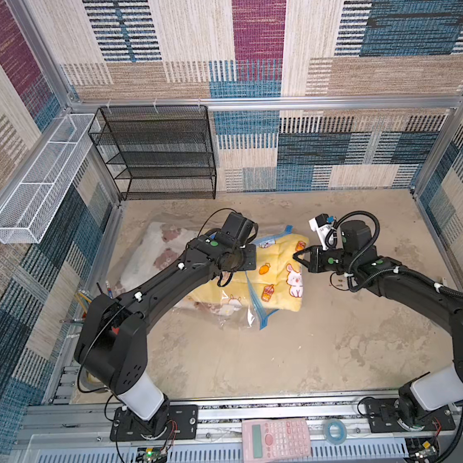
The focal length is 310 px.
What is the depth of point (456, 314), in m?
0.479
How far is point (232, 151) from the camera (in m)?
1.123
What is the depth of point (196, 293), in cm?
89.3
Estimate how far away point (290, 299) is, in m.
0.830
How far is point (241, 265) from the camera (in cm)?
76.4
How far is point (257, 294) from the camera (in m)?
0.855
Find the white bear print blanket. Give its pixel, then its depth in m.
(162, 241), 1.044 m
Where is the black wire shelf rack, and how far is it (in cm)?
(165, 151), 111.9 cm
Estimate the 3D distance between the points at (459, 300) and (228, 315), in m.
0.584
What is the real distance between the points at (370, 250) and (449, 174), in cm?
59.9
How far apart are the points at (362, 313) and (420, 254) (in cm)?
31.4
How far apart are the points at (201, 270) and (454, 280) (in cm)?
89.3
